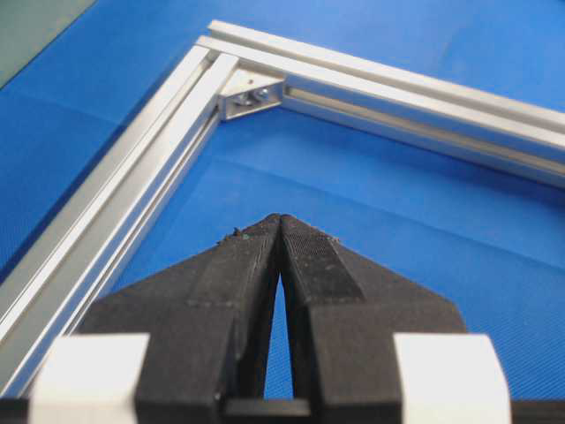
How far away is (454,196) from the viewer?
29.0cm

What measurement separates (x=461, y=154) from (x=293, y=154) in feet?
0.297

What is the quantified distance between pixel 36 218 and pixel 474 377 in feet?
0.792

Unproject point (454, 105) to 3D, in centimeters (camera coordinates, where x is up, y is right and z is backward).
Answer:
(5.3, 9.5, -29.3)

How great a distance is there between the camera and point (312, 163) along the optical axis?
0.299m

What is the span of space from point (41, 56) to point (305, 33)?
0.558 ft

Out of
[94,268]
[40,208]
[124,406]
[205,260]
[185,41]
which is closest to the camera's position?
[124,406]

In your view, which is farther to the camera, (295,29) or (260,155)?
(295,29)

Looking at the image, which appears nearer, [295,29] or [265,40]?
[265,40]

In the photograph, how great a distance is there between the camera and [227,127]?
0.311 metres

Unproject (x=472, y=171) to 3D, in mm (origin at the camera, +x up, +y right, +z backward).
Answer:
(20, 108, -303)

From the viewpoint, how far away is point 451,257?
0.869 feet

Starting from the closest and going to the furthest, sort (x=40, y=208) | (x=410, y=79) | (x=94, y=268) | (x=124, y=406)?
(x=124, y=406), (x=94, y=268), (x=40, y=208), (x=410, y=79)

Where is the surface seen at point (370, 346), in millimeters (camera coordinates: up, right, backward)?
(-17, 12, -69)

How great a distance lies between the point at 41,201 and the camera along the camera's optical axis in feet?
0.889

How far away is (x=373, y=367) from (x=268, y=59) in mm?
260

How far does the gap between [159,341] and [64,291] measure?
159 millimetres

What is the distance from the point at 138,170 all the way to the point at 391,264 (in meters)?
0.124

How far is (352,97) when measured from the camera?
0.998 feet

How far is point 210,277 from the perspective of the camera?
93 millimetres

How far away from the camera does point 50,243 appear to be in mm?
225

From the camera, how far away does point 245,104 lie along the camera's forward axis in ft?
1.011
